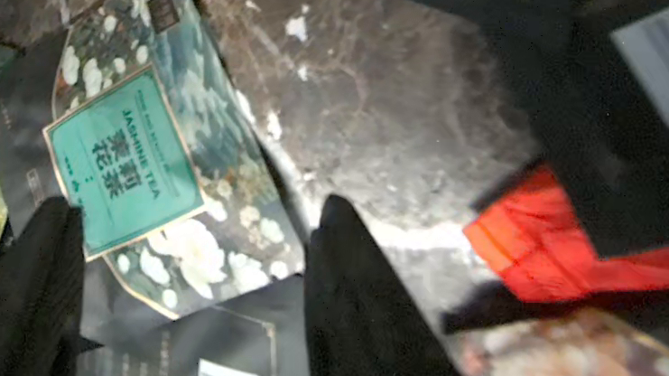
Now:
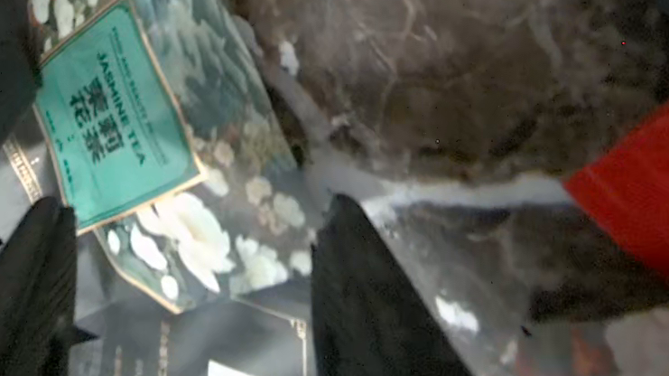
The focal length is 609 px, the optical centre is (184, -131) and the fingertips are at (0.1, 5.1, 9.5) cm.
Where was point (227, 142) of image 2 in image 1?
[226, 180]
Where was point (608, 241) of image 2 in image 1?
[494, 276]
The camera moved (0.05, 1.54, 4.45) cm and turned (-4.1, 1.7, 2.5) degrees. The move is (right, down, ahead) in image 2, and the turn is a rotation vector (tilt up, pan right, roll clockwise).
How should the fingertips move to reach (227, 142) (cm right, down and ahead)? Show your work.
In image 1: (226, 180)
Lens distortion: small
Without the rotation = (226, 180) rotated by (4.1, -1.7, -2.5) degrees = (219, 125)
Parallax in y = 125 - 142 = -17 px
Pixels from centre = 125 - (-131) = 256 px
Depth = (focal length * move down - pixels from centre * move ahead) / parallax = (609 * 1.54 - 256 * 4.45) / (-17) = (937.86 - 1139.2) / (-17) = -201.34 / (-17) = 11.8 cm
Right of the camera: about 0.8 cm
Down from the camera: about 5.0 cm
From the fingertips = (right, down, depth) - fingertips = (0.8, 5.0, 11.8) - (0.1, 5.1, 9.5) = (0.7, -0.1, 2.3) cm
Between the fingers? no
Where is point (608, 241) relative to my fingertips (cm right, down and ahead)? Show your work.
In image 1: (494, 276)
Lens distortion: small
Without the rotation = (494, 276) rotated by (4.1, -1.7, -2.5) degrees = (475, 198)
Parallax in x = 475 - 608 = -133 px
Pixels from centre = 475 - 184 = 291 px
Depth = (focal length * move right - pixels from centre * move ahead) / parallax = (609 * 0.05 - 291 * 4.45) / (-133) = (30.45 - 1294.95) / (-133) = -1264.5 / (-133) = 9.5 cm
Right of the camera: about 6.6 cm
Down from the camera: about 5.4 cm
From the fingertips = (right, down, depth) - fingertips = (6.6, 5.4, 9.5) - (0.1, 5.1, 9.5) = (6.5, 0.3, 0.0) cm
Between the fingers? no
